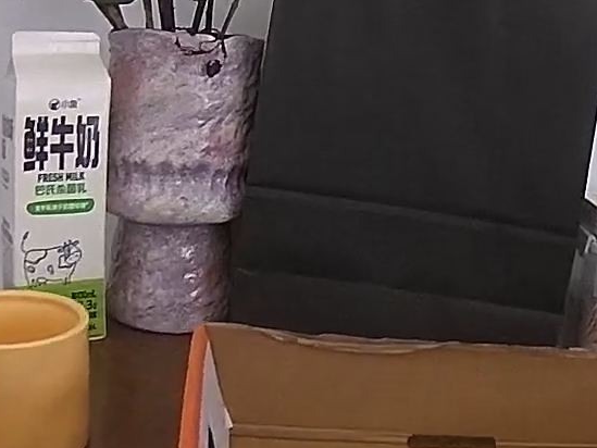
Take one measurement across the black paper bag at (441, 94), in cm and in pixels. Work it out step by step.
Actual size ~ 24.8 cm
Opposite edges: (263, 66), (595, 119)
Apparent size = sqrt((595 - 263)**2 + (119 - 66)**2) = 336 px
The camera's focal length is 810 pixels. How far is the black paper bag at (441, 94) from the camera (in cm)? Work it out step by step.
Depth = focal length * actual size / apparent size = 810 * 24.8 / 336 = 59.8 cm
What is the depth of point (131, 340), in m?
0.617
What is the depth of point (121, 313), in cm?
64.5
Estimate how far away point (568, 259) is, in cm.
60.4
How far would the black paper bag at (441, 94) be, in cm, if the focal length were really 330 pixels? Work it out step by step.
Depth = focal length * actual size / apparent size = 330 * 24.8 / 336 = 24.4 cm
